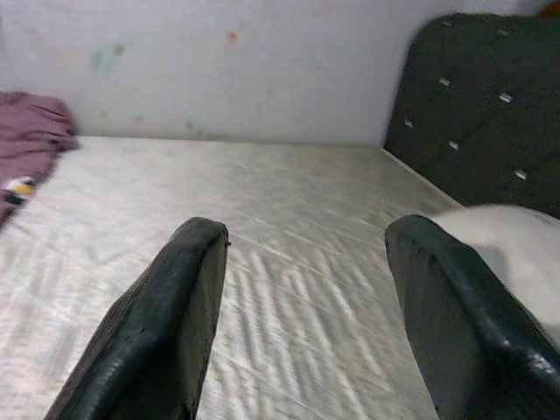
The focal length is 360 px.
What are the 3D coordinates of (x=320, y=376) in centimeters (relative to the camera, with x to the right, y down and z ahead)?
(6.1, 25.5, 53.5)

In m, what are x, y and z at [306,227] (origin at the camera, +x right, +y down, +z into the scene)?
(0.068, 0.053, 0.907)

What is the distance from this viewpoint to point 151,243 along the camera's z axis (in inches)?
30.43

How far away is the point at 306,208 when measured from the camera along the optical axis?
0.99 meters

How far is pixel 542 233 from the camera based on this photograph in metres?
0.70

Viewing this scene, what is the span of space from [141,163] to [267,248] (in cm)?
57.1

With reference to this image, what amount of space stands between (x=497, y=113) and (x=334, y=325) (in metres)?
0.80

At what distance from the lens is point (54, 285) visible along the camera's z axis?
634 millimetres

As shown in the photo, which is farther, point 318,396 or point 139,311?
point 318,396

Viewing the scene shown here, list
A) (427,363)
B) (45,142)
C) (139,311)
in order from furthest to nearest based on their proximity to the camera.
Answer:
(45,142)
(427,363)
(139,311)

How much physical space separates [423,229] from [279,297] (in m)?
0.61

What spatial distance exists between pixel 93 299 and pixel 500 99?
3.669ft

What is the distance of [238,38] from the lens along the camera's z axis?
4.136 ft

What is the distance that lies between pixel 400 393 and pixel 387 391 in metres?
0.02

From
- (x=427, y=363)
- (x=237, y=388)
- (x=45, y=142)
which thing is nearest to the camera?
(x=427, y=363)

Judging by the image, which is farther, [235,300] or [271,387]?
[235,300]

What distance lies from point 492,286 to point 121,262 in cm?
74.0

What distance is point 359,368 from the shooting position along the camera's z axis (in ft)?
1.82

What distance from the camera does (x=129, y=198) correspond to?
0.93 m

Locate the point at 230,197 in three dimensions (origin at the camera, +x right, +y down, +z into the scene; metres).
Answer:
(-0.138, -0.027, 0.998)

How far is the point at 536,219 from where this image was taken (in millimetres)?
753

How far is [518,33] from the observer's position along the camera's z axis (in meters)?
0.98

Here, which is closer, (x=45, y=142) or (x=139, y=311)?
(x=139, y=311)
